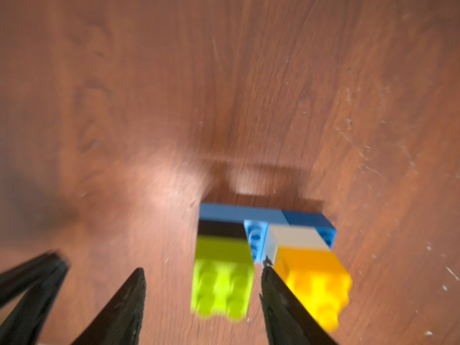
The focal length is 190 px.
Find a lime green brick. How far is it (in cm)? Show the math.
Location: (223, 266)
Opposite edges: (193, 275), (252, 281)
Apparent size = sqrt((252 - 193)^2 + (281 - 275)^2) = 59 px
Physical size ≈ 2.9 cm
Depth = focal length * physical size / apparent size = 190 * 2.9 / 59 = 9.3 cm
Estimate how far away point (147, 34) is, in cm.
11.2
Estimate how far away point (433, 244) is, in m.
0.157
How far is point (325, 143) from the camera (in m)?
0.132
